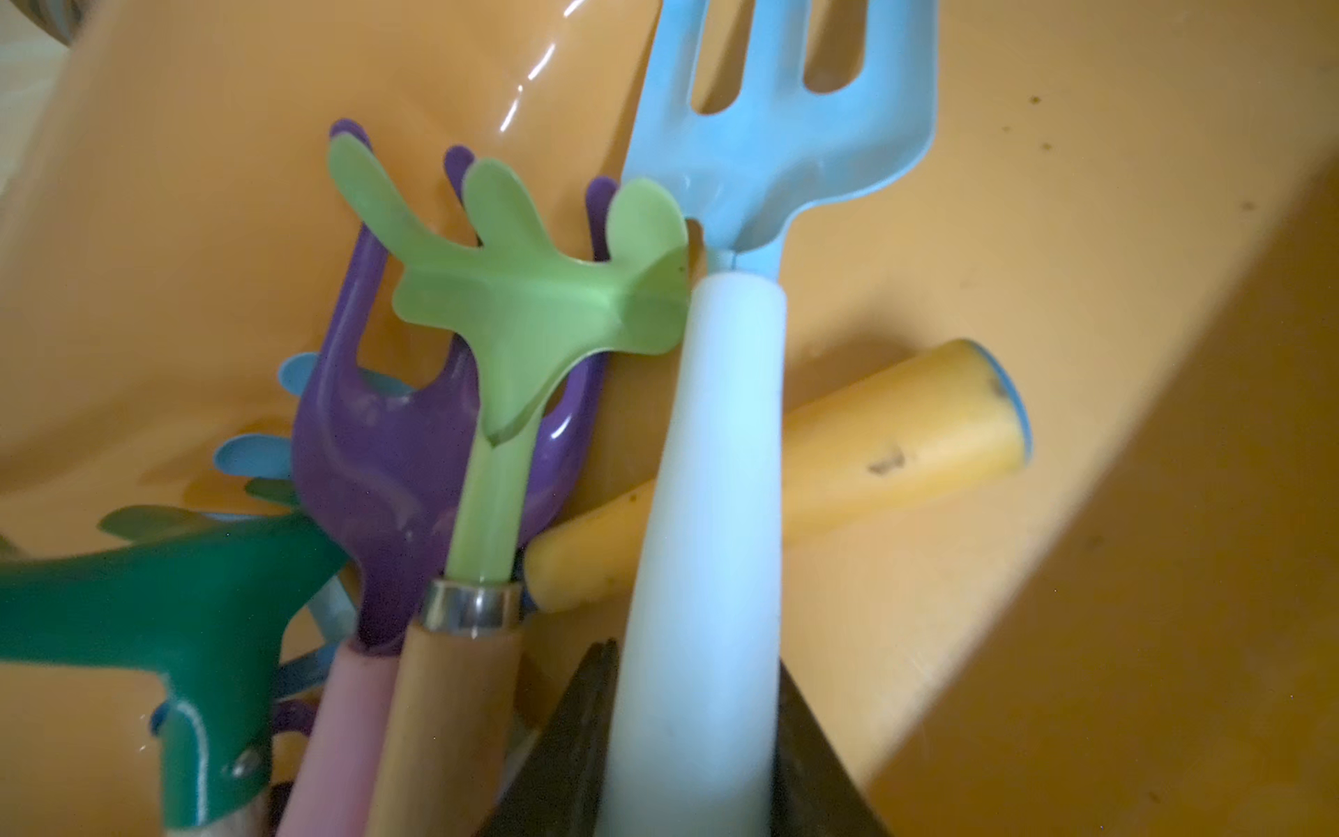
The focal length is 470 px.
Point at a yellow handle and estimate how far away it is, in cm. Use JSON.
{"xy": [439, 777], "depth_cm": 8.6}
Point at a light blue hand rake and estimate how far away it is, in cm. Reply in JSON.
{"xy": [797, 149], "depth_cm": 10.3}
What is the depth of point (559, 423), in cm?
10.7
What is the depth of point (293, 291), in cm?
13.7
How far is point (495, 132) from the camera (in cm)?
13.8
